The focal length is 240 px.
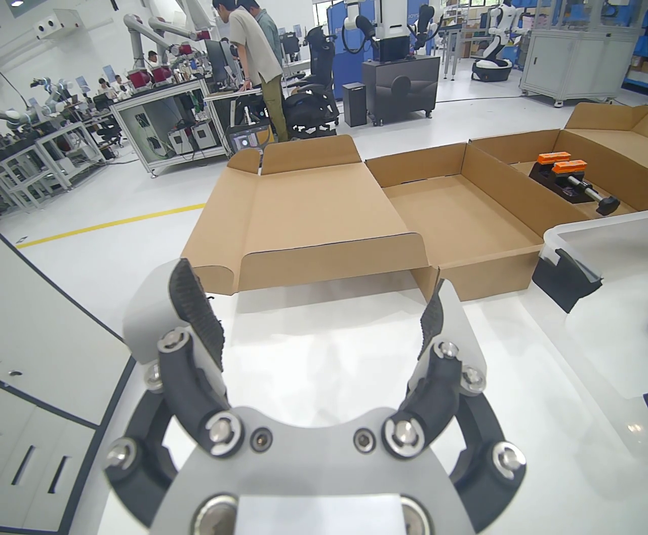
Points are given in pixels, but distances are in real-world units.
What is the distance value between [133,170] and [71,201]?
851 millimetres

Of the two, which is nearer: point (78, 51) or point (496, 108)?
point (496, 108)

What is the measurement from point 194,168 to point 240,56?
128.5 cm

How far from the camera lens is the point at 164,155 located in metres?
2.908

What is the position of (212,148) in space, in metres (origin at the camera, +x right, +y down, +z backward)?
(-1.265, -1.507, -2.921)

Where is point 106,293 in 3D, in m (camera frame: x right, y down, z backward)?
(-1.347, 0.144, -1.493)

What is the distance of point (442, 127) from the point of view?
9.137ft

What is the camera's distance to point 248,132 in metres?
2.653

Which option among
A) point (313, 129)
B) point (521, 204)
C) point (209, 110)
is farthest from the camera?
point (313, 129)

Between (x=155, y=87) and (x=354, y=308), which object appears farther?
(x=155, y=87)

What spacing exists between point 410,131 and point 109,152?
16.151 ft

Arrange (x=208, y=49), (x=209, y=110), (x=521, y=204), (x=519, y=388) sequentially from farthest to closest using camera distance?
(x=209, y=110) → (x=208, y=49) → (x=521, y=204) → (x=519, y=388)

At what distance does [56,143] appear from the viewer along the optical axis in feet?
11.188

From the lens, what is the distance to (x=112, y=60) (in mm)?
5639

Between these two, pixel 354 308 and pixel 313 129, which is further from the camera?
pixel 313 129

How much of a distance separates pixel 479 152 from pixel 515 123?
321.6 centimetres

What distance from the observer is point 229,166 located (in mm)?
466

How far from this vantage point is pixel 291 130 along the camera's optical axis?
9.769 ft

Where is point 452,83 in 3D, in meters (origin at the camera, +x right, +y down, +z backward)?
(2.546, -3.479, -4.248)

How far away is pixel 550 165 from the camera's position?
43.4 centimetres

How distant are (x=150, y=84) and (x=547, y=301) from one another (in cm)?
402.4

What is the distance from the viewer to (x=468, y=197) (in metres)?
0.452

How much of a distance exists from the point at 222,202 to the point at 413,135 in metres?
3.095
